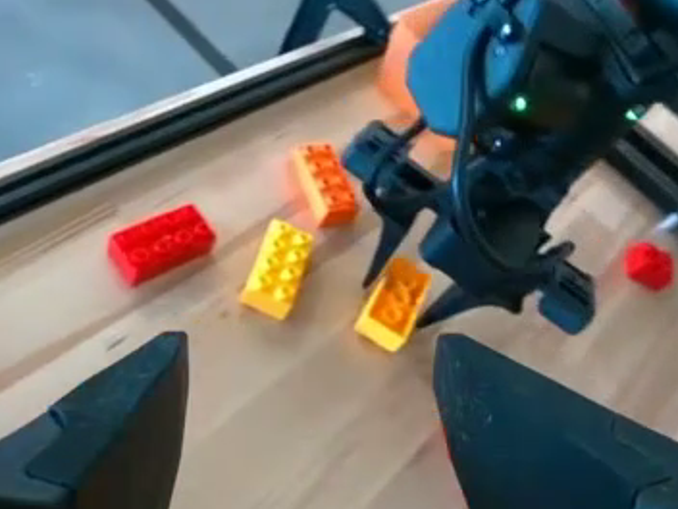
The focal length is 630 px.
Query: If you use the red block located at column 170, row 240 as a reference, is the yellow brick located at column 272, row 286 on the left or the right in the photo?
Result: right
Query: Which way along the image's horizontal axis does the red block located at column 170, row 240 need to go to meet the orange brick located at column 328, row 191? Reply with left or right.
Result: right
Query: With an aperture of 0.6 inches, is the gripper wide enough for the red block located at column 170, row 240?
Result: No
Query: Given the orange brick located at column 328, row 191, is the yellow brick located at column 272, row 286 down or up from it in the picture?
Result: down
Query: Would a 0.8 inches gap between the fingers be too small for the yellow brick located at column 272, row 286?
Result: Yes
